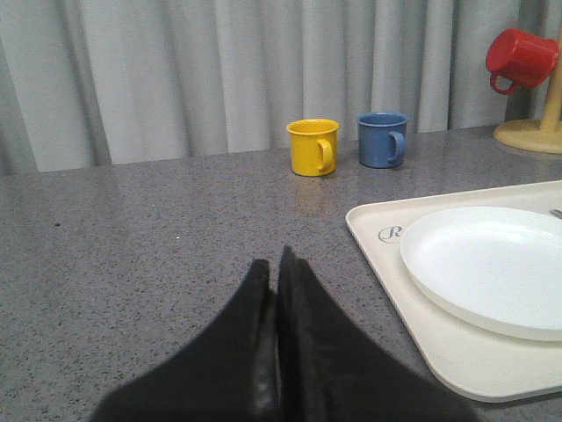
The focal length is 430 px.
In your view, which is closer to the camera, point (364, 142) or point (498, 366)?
point (498, 366)

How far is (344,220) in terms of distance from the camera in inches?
19.83

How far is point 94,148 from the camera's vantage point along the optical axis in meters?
0.734

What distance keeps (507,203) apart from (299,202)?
24.6 centimetres

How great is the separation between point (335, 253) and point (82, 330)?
23.9 centimetres

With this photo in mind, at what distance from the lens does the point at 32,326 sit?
1.204ft

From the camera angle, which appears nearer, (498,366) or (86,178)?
(498,366)

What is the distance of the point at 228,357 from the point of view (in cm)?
7.0

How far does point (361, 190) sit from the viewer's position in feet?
1.899

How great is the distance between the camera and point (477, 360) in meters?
0.299

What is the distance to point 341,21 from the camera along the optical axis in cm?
70.6

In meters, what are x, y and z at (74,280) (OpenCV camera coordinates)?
(-0.204, 0.088, 0.426)

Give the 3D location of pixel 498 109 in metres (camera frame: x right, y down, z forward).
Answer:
(0.396, -0.150, 0.793)

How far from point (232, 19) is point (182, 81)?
0.417 ft

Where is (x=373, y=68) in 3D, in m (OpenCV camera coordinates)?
(0.158, -0.212, 0.743)

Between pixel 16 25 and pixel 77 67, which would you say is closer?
pixel 16 25

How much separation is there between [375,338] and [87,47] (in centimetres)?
59.2

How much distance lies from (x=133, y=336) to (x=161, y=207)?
0.795 ft

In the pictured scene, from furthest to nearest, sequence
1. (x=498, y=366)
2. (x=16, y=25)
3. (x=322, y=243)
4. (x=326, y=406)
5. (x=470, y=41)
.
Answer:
(x=470, y=41)
(x=16, y=25)
(x=322, y=243)
(x=498, y=366)
(x=326, y=406)

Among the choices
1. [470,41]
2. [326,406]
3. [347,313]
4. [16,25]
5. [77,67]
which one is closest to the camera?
[326,406]

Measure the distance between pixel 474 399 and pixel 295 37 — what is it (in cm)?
59.2

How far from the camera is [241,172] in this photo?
0.665 m

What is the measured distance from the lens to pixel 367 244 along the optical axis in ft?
1.464
